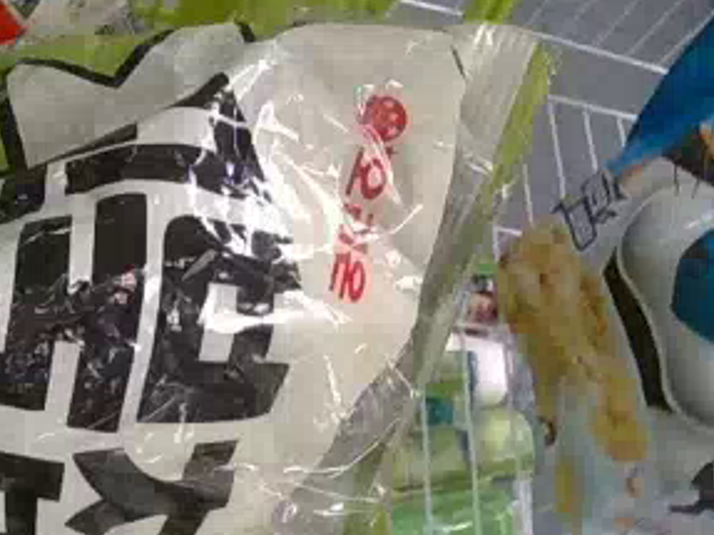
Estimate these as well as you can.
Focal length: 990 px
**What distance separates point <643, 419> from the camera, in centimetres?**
I'd say 43.0 centimetres.

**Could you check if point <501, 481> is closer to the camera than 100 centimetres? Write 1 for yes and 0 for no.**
1

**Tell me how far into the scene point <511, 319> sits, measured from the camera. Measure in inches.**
Maybe 20.5 inches.

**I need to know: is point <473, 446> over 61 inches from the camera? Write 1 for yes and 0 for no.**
0

